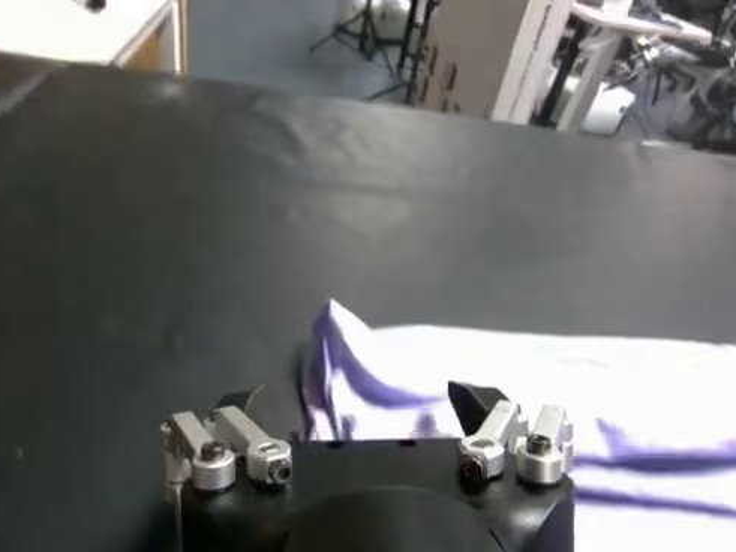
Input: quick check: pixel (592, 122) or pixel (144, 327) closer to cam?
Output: pixel (144, 327)
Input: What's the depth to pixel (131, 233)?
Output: 33.4 cm
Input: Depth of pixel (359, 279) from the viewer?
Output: 34.4 cm
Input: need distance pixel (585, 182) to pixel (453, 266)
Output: 24.2 cm
